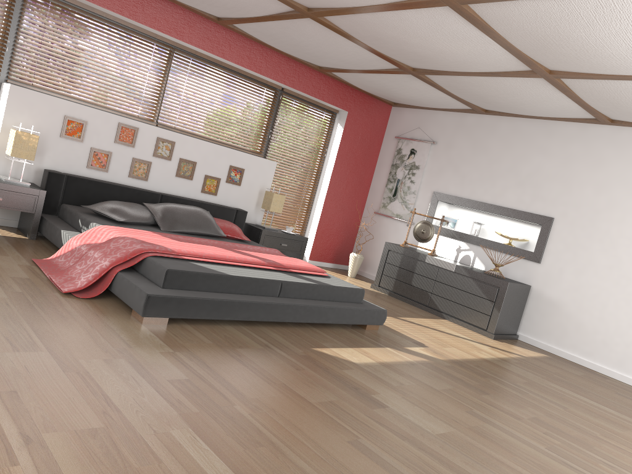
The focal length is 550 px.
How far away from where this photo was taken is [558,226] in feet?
19.1

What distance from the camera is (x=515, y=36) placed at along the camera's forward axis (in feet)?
12.2

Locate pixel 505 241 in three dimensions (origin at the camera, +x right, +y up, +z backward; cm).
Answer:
(225, -5, -651)

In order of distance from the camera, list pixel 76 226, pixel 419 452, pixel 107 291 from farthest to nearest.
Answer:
pixel 76 226, pixel 107 291, pixel 419 452

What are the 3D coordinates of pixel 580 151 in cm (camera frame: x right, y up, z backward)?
(278, 90, -576)

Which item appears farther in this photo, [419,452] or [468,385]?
[468,385]

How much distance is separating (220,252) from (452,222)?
3718mm

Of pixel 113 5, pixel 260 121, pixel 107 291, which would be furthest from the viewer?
pixel 260 121

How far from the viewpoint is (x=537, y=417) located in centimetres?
340

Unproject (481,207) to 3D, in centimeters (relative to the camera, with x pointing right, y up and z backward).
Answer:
(196, 35, -650)

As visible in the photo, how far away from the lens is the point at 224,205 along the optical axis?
6205mm

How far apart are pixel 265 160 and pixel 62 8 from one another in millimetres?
2537

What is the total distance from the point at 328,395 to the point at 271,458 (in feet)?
2.69

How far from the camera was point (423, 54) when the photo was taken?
4538mm

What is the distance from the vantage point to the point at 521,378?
14.1 feet

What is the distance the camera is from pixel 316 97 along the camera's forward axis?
6.82 m

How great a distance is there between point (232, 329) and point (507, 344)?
10.6 ft

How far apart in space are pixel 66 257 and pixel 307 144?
3921mm

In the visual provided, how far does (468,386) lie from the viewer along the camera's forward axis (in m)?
3.68

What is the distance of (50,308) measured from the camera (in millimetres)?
3016

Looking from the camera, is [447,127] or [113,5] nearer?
[113,5]

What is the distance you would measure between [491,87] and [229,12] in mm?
2505

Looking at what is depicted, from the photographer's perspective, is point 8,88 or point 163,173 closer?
point 8,88
